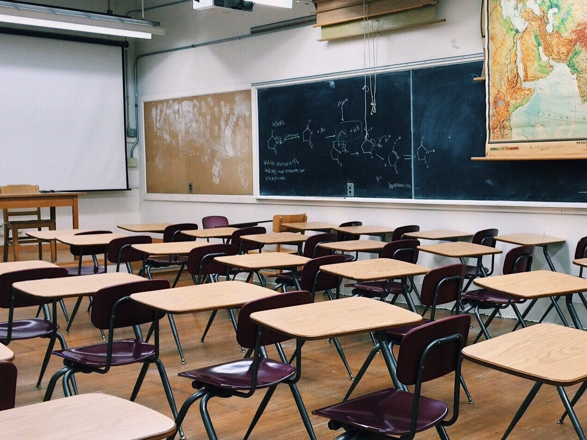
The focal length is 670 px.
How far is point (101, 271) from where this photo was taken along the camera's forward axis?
680 cm

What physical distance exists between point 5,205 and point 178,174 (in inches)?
112

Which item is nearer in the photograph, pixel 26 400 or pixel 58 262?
pixel 26 400

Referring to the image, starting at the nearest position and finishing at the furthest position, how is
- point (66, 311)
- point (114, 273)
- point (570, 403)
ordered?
point (570, 403) → point (114, 273) → point (66, 311)

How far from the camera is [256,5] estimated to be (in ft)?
28.5

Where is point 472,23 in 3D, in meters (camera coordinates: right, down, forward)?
(1.70, -1.87, 6.31)

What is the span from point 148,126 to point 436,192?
5613 mm

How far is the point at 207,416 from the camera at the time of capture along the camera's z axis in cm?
264

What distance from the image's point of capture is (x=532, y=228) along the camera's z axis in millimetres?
5984

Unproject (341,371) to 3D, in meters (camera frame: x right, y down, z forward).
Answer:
(0.32, 1.00, 4.40)

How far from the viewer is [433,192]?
6.75 m

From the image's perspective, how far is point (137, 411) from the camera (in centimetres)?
165

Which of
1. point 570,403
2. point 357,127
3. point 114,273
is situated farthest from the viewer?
point 357,127

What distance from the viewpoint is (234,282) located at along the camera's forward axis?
3610 millimetres

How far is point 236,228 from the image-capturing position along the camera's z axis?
7110 millimetres

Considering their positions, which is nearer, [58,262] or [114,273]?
[114,273]

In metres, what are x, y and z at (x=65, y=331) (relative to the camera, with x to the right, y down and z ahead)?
(-1.89, 0.93, 5.55)

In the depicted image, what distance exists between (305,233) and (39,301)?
14.8ft

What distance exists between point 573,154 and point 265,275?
3.85 m

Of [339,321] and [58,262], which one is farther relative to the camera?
[58,262]

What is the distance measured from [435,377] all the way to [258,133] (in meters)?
6.61

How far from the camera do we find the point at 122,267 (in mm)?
8498

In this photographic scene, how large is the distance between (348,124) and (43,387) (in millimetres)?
4561
